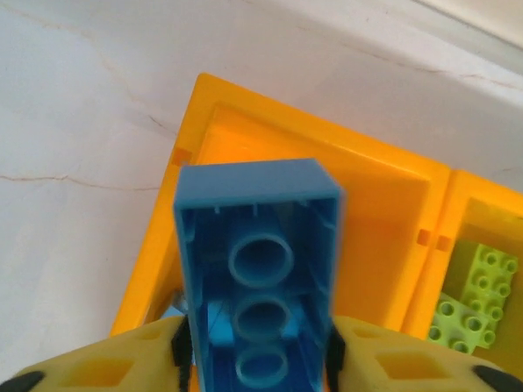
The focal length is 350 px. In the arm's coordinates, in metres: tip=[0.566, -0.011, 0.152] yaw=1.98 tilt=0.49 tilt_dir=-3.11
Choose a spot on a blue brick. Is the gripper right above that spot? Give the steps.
Blue brick: pixel (255, 249)
Going straight down, the gripper lands at: (256, 333)
Gap right in the image ≈ -0.002 m
Gap up in the image ≈ 0.024 m
Image right, in the arm's axes = (cos(yaw), sin(yaw)) = (cos(1.98), sin(1.98)) = (-0.398, 0.917)
Image up, in the arm's axes = (-sin(yaw), cos(yaw)) = (-0.917, -0.398)
Move = gap right × image right + gap up × image up = -0.002 × (-0.398, 0.917) + 0.024 × (-0.917, -0.398) = (-0.021, -0.011) m
Goal = tip + move = (0.566, -0.011) + (-0.021, -0.011) = (0.545, -0.022) m
Length of the move = √((-0.021)² + (-0.011)²) = 0.024 m
Lined up (within 0.02 m)? 0.024 ≥ 0.02, so no
